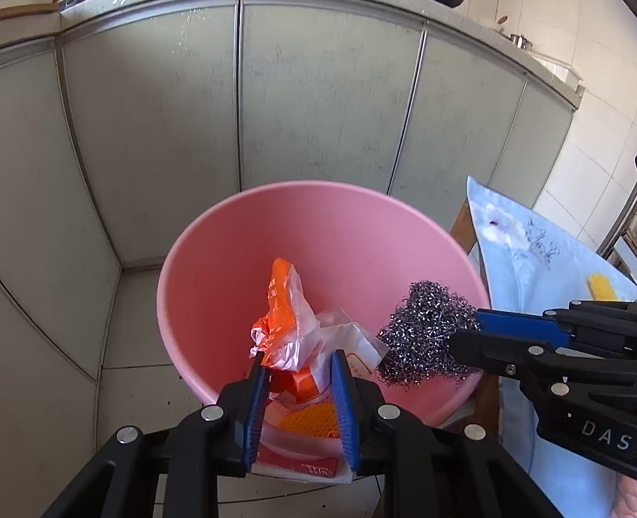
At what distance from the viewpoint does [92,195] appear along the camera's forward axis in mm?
518

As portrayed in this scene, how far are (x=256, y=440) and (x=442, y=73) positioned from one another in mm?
767

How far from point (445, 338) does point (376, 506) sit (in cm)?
52.2

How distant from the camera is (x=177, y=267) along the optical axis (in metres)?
0.169

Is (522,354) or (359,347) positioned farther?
(359,347)

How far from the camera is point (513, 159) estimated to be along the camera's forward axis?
2.559ft

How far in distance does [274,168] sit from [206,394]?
599mm

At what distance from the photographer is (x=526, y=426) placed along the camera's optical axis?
11.6 cm

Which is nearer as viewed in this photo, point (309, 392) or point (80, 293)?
point (309, 392)

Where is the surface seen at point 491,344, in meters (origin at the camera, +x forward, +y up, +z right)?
(0.108, -0.036, 0.079)

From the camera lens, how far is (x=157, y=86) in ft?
1.388

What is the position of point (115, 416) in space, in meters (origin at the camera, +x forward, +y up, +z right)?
(0.443, -0.337, -0.448)

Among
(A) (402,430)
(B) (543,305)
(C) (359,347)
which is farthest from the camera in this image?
(B) (543,305)

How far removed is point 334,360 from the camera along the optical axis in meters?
0.107

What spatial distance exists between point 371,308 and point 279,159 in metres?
0.451

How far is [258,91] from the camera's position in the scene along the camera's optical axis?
1.649 ft

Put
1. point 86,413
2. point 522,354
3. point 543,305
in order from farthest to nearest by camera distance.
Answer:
1. point 86,413
2. point 543,305
3. point 522,354

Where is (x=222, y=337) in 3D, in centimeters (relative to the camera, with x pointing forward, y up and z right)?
(22.8, -6.6, -8.1)

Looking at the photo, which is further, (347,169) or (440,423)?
(347,169)

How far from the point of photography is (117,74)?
370 mm

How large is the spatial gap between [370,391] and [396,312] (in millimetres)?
73

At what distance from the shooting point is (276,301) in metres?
0.118

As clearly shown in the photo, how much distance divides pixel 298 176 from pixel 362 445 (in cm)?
66.1
